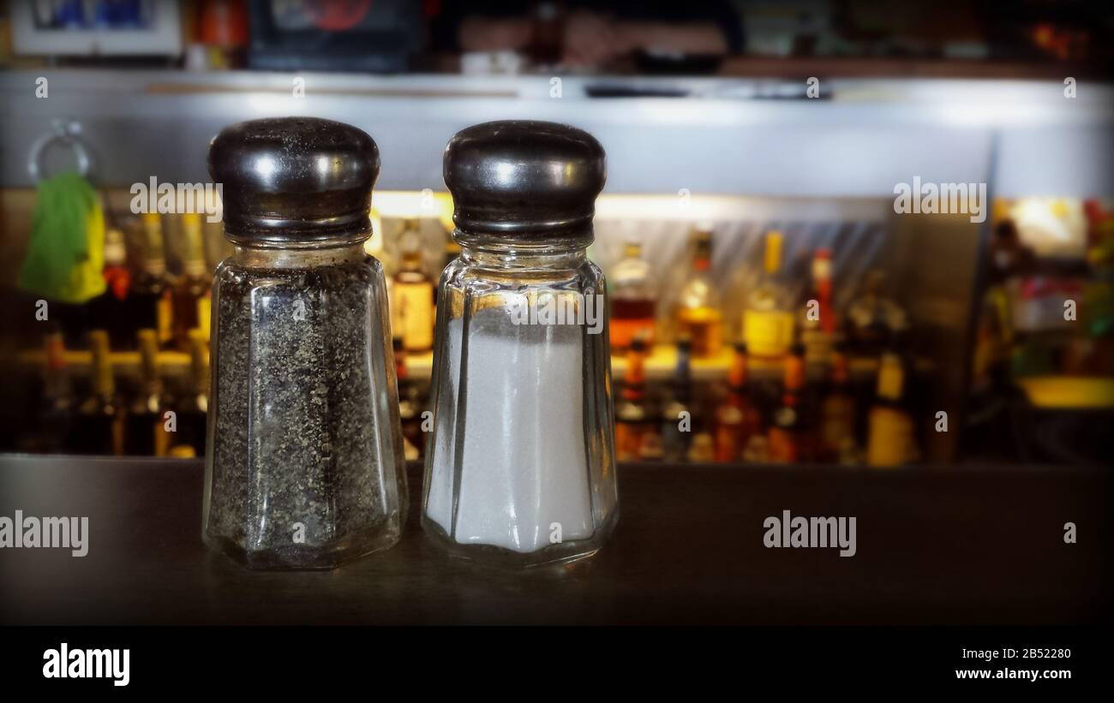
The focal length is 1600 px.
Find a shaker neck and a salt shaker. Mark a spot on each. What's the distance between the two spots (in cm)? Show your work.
Shaker neck: pixel (523, 250), depth ≈ 36.7 cm
Salt shaker: pixel (300, 352), depth ≈ 36.7 cm
Difference across the image ≈ 5.6 cm
Depth difference = 36.7 - 36.7 = 0.0 cm
Distance = √(difference across the image² + depth difference²) = √(5.6² + 0.0²) = 5.6 cm
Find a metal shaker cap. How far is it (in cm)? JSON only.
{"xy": [293, 179], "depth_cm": 35.2}
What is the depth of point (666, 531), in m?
0.401
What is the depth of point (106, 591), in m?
0.365
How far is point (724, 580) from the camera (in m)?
0.377
